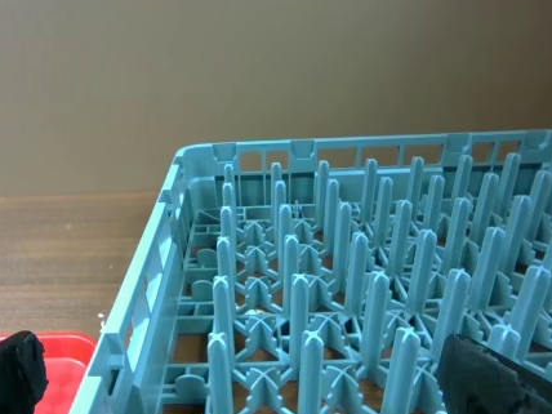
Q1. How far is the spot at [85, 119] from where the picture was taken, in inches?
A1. Roughly 22.3 inches.

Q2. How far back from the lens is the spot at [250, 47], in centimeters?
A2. Roughly 53.7 centimeters.

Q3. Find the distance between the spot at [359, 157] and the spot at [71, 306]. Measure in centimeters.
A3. Roughly 35.7 centimeters.

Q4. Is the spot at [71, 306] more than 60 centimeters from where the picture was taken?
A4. No.

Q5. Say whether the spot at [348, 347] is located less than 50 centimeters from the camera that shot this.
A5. Yes.

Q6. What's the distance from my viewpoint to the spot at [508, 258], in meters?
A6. Roughly 0.407 meters.

